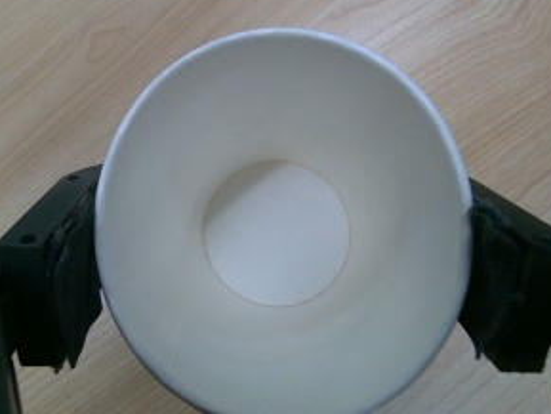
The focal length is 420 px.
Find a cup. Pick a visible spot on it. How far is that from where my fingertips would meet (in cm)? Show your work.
Where the fingertips would meet: pixel (255, 192), depth: about 11.2 cm
Cup: pixel (283, 233), depth: about 14.4 cm
Forward = object depth - fingertip depth = 14.4 - 11.2 = 3.2 cm
Right of the fingertips: about 1.2 cm
Down from the fingertips: about 1.5 cm
Total distance = sqrt(forward^2 + right^2 + down^2) = sqrt(3.2^2 + 1.2^2 + 1.5^2) = 3.7 cm
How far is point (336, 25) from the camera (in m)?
0.168
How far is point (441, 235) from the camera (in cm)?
8.5
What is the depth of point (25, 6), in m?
0.184
